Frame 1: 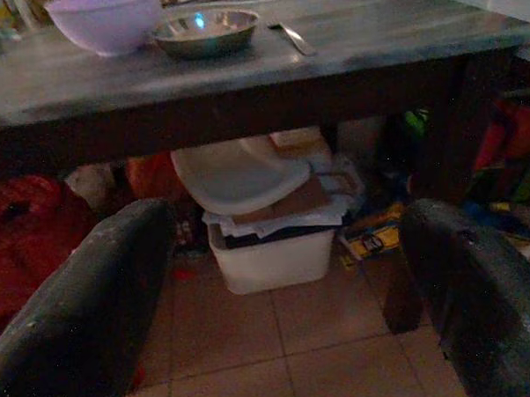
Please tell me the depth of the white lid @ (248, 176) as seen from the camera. 0.835 meters
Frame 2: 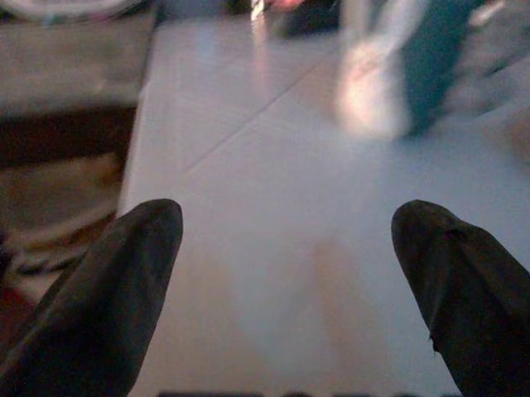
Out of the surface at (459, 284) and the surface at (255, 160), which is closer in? the surface at (459, 284)
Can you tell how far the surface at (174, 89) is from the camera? 0.329 meters
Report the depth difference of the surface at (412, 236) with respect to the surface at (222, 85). -0.243 meters
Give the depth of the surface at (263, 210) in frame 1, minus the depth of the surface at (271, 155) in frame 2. 0.599 meters
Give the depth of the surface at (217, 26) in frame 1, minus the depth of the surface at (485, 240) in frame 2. 0.436 meters
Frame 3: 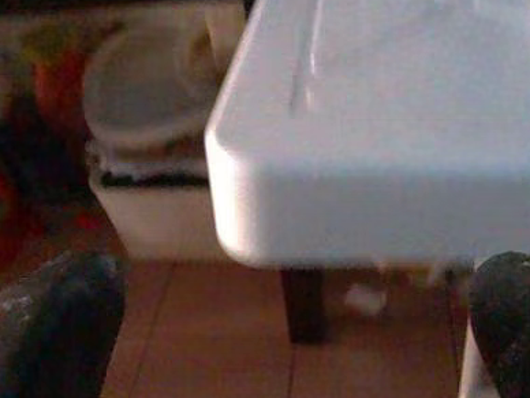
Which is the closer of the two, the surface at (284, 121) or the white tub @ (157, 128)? the surface at (284, 121)
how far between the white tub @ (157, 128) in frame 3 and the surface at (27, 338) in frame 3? 0.919 meters
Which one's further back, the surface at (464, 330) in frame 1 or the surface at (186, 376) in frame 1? the surface at (186, 376) in frame 1
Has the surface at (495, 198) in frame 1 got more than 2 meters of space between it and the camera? nope
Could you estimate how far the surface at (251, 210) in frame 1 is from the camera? 0.811 meters
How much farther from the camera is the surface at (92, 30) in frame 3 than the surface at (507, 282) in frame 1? 1.037 meters
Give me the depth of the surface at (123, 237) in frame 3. 1.082 meters
